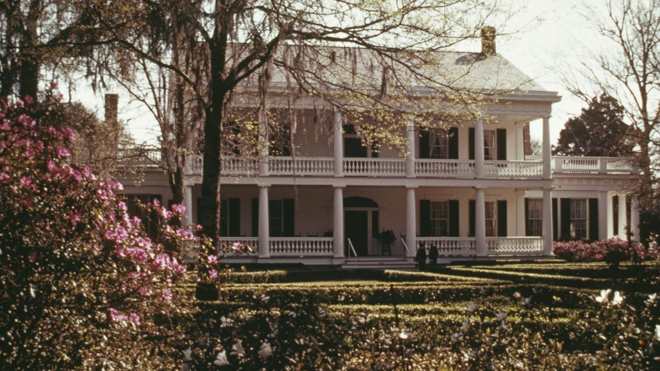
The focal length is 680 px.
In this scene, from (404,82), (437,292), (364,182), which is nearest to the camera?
(404,82)

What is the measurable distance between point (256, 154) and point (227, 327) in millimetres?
18707

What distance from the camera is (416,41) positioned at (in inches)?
441

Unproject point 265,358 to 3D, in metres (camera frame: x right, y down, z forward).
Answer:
(-0.39, 1.06, 4.20)

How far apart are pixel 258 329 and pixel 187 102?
998 cm

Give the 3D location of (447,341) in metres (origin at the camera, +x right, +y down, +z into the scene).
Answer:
(0.97, 1.29, 5.65)

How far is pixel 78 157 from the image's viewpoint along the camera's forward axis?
1666 centimetres

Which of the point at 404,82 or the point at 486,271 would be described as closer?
the point at 404,82

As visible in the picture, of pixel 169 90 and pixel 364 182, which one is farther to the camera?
pixel 364 182

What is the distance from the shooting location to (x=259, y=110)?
11570 mm

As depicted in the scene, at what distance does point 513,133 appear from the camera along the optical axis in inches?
1185

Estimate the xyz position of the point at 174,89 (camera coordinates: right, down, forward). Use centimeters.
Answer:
(-346, -213, 1521)

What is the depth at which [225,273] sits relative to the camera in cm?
937

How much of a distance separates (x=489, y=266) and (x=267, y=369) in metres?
19.4

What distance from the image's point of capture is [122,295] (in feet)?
19.1

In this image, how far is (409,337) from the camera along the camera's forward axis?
4.95 metres

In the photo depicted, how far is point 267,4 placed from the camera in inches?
414

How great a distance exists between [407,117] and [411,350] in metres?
7.80

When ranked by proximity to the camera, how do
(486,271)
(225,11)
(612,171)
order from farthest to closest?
(612,171)
(486,271)
(225,11)

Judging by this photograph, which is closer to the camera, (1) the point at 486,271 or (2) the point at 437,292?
(2) the point at 437,292

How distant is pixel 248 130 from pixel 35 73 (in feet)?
16.2

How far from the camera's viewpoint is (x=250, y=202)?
28031 mm

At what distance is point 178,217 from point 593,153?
54272 mm
